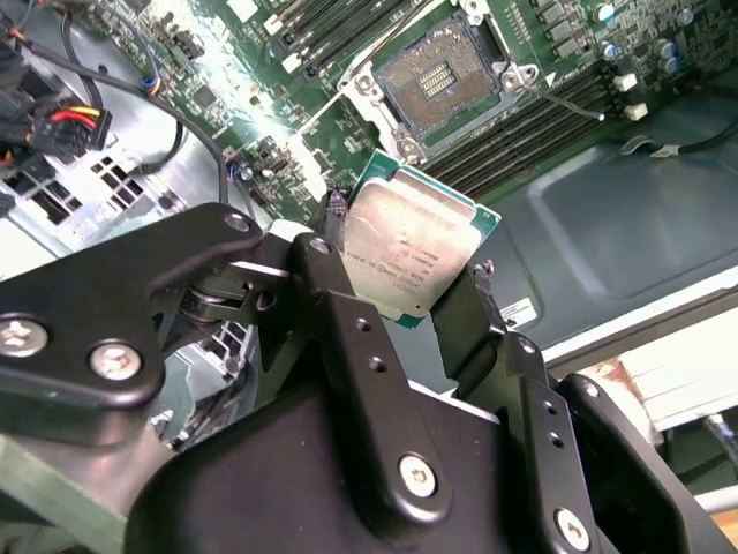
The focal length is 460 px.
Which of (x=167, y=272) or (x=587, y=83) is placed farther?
(x=587, y=83)

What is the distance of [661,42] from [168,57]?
28.2 centimetres

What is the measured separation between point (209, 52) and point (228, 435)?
260 mm

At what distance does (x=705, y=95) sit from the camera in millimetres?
258

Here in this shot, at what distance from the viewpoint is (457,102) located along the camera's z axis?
10.77 inches

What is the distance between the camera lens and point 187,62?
26.7 cm

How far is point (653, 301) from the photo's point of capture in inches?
7.27

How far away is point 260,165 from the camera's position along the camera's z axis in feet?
0.991

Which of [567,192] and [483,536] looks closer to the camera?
[483,536]

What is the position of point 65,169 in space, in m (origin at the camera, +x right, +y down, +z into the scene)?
(-0.180, -0.062, 0.269)

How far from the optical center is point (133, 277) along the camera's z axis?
77 mm

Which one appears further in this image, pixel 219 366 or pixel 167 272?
pixel 219 366

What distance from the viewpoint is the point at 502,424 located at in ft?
0.315

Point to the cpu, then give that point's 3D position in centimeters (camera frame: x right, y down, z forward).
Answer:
(415, 231), at (1.5, -1.3, 14.5)

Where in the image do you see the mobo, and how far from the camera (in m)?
(278, 68), 0.268 m

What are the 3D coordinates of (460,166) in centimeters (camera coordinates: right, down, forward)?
(6.1, -6.9, 29.7)

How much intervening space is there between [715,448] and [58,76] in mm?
632

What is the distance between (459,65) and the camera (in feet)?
0.859

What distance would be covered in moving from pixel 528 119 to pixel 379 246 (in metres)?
0.185
